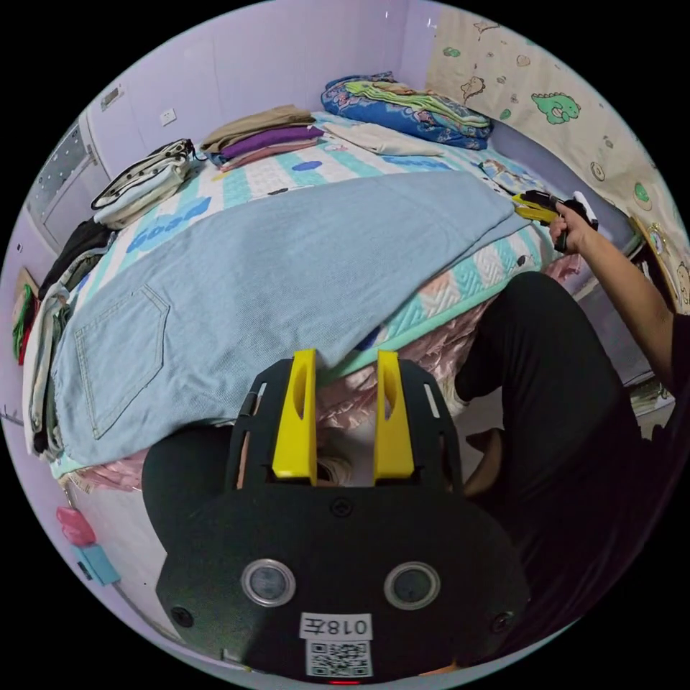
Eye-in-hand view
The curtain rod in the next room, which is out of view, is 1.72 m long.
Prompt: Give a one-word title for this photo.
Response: Laundry

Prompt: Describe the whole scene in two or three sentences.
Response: A person sits beside a bed with a striped cover, where a pair of light blue pants is spread out flat. Stacks of folded clothes and a blue patterned bundle sit around the edges of the bed. A black gripper with yellow jaws is in the foreground, and the person's hand holds another black and yellow tool on the right.

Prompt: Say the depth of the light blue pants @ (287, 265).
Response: 232 mm

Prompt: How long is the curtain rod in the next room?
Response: 1.72 m

